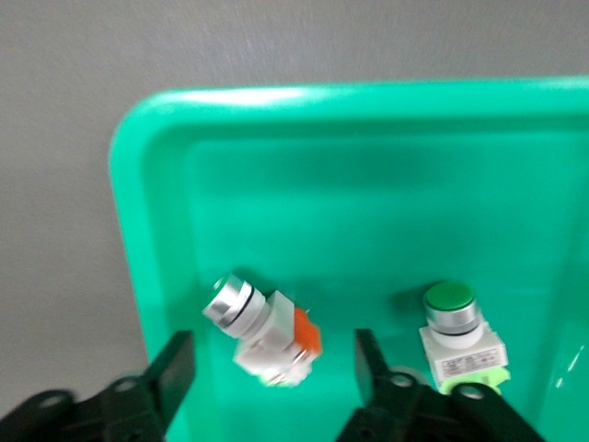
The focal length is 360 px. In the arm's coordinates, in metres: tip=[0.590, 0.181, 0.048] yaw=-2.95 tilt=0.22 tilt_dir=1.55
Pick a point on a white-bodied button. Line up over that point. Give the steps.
White-bodied button: pixel (262, 331)
Going straight down, the gripper lands at: (277, 340)
Error right in the picture ≈ -0.008 m
Error up in the picture ≈ 0.003 m
Picture right, in the arm's axes = (cos(yaw), sin(yaw)) = (cos(-2.95), sin(-2.95)) = (-0.982, -0.190)
Picture up, in the arm's axes = (-sin(yaw), cos(yaw)) = (0.190, -0.982)
Move = error right × picture right + error up × picture up = -0.008 × (-0.982, -0.190) + 0.003 × (0.190, -0.982) = (0.008, -0.001) m
New position = tip + move = (0.590, 0.181) + (0.008, -0.001) = (0.598, 0.180) m
Distance to move = √(0.008² + (-0.001)²) = 0.008 m
Lined up already (within 0.02 m)? 0.008 < 0.02, so yes
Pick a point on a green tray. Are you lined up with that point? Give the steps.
Green tray: pixel (368, 174)
Going straight down, the gripper lands at: (277, 340)
Error right in the picture ≈ 0.047 m
Error up in the picture ≈ 0.076 m
Picture right, in the arm's axes = (cos(yaw), sin(yaw)) = (cos(-2.95), sin(-2.95)) = (-0.982, -0.190)
Picture up, in the arm's axes = (-sin(yaw), cos(yaw)) = (0.190, -0.982)
Move = error right × picture right + error up × picture up = 0.047 × (-0.982, -0.190) + 0.076 × (0.190, -0.982) = (-0.032, -0.084) m
New position = tip + move = (0.590, 0.181) + (-0.032, -0.084) = (0.558, 0.097) m
Distance to move = √((-0.032)² + (-0.084)²) = 0.090 m
Lined up (within 0.02 m)? 0.090 ≥ 0.02, so no
